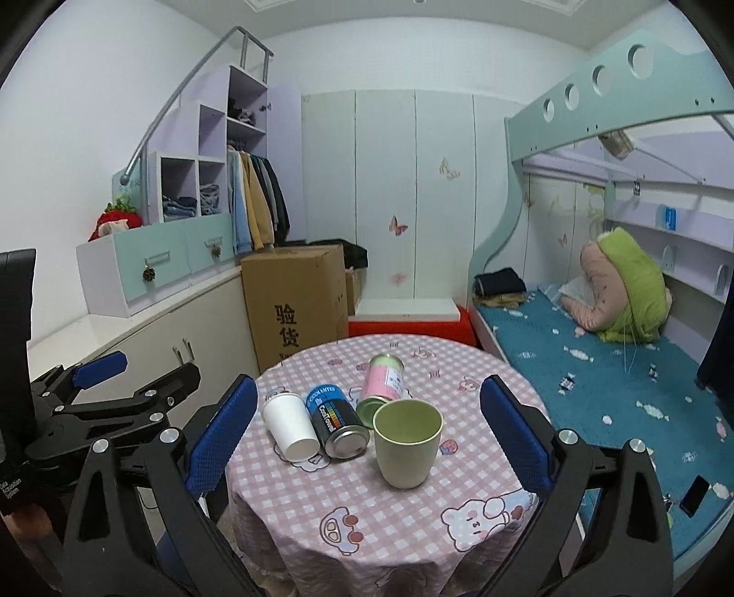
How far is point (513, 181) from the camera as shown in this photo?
1.575m

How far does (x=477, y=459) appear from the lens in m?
0.333

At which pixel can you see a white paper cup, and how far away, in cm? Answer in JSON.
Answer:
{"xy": [290, 426], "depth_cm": 35.0}

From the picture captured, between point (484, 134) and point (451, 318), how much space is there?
4.036 ft

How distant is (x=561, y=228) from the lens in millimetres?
1628

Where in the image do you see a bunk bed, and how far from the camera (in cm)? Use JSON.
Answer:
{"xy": [597, 349], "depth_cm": 101.3}

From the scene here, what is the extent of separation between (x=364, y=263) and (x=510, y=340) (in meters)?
0.984

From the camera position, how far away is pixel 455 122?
5.030 ft

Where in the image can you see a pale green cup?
(407, 442)

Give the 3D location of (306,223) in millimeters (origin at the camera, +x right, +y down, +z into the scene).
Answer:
(-408, -514, 1855)

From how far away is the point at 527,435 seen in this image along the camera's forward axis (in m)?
0.074

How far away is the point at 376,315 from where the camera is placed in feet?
5.508

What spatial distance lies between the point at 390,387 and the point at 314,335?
3.088 feet

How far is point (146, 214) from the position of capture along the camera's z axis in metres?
0.809

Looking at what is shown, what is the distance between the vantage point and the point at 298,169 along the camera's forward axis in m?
1.684

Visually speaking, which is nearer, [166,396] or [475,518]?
[166,396]

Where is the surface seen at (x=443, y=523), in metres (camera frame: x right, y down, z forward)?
(0.089, 0.259, 0.243)

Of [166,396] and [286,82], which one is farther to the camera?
[286,82]

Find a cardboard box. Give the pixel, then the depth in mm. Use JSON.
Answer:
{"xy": [298, 303], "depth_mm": 1267}

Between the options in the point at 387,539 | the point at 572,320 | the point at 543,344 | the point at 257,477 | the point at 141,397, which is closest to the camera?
the point at 141,397

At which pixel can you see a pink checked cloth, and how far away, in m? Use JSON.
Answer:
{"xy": [413, 505], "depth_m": 0.274}

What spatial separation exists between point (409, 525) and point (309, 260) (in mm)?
1070

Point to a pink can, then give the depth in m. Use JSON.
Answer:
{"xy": [383, 391], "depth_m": 0.409}
